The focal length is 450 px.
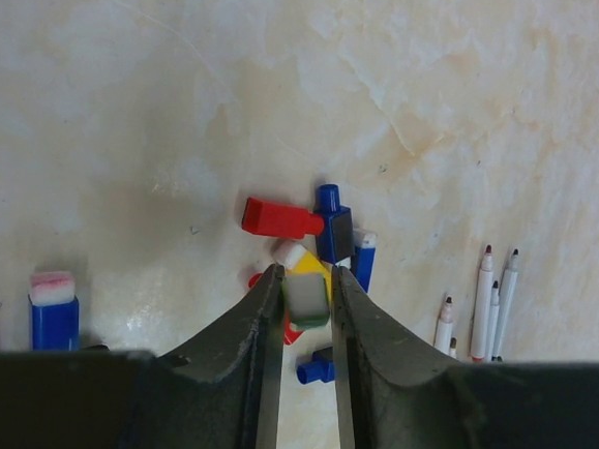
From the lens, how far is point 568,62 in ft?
1.03

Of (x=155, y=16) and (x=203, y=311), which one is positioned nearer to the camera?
(x=155, y=16)

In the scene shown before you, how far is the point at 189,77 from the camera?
0.15m

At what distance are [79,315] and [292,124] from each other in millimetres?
104

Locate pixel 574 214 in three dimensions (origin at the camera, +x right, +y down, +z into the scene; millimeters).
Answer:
(242, -9, 385)

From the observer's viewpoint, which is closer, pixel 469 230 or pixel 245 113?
pixel 245 113

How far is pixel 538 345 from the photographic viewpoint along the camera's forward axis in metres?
0.40

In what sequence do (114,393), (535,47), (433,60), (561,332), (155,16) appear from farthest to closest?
(561,332) → (535,47) → (433,60) → (155,16) → (114,393)

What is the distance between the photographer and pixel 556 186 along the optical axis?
0.35 m

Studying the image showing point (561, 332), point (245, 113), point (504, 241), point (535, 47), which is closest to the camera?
point (245, 113)

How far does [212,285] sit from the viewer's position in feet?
0.58

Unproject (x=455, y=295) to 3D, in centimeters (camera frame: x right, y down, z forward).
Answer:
(10.2, 4.6, 29.1)

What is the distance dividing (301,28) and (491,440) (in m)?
0.17

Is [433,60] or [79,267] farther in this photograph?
[433,60]

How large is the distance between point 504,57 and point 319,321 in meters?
0.22

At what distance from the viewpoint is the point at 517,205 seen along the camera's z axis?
1.036ft

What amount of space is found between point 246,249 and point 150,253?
3.9cm

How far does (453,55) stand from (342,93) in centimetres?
8.2

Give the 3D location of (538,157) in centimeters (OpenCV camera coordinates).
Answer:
(17.4, -4.9, 31.9)

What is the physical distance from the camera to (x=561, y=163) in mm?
344

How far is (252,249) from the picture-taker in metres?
0.18

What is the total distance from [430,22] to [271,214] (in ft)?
0.43

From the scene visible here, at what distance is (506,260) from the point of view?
0.33 metres
